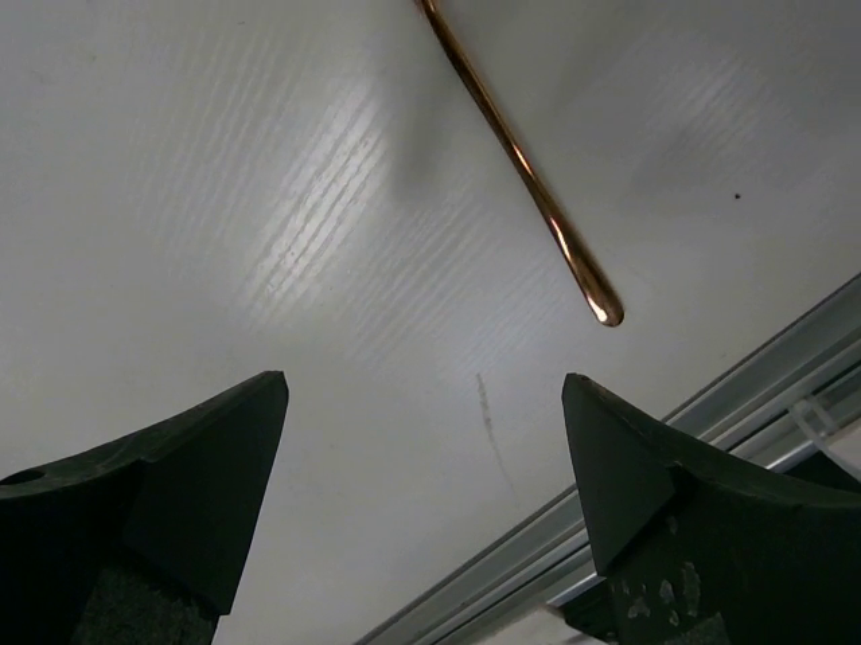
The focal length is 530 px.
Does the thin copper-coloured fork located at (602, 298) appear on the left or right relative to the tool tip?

To center on the thin copper-coloured fork located at (602, 298), the arm must translate right.

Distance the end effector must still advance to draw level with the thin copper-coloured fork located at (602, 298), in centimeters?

The forward distance from the fingertips along the gripper's pointing direction to the thin copper-coloured fork located at (602, 298) is 6.7 cm.

